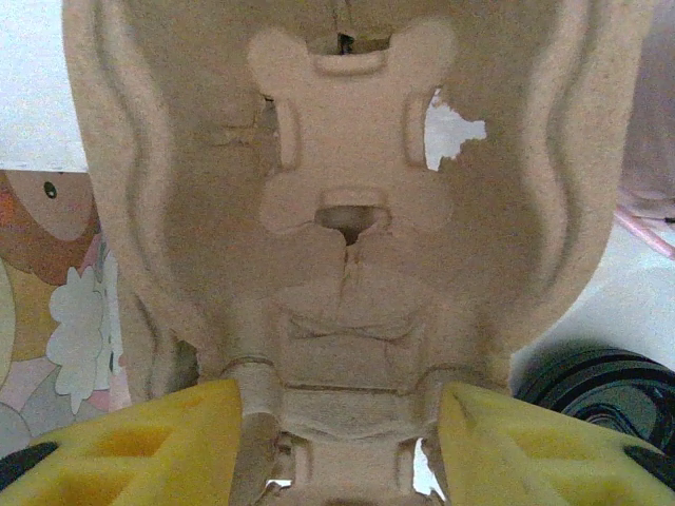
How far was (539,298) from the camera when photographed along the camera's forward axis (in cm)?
8.5

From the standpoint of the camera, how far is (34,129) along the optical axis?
20.9 cm

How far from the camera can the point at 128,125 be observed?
0.076 metres

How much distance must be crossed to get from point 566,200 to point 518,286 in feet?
0.066

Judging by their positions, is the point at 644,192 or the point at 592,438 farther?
the point at 644,192

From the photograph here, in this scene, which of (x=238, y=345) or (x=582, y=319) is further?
(x=582, y=319)

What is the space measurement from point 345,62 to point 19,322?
9.8 cm

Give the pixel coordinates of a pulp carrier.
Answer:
(348, 190)

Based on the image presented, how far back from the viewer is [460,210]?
0.315ft

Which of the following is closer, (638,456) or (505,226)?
(638,456)

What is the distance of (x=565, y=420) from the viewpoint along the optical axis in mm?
73

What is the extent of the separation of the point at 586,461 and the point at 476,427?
1.7cm

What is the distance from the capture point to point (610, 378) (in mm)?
180

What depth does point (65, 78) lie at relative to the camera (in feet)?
0.674

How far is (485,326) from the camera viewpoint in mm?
89

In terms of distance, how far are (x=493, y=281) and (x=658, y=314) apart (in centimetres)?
18.9

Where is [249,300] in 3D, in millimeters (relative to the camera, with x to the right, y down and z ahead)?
(-20, 11, 94)

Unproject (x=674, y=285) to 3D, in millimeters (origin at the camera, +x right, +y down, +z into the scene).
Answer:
(176, 17, 213)
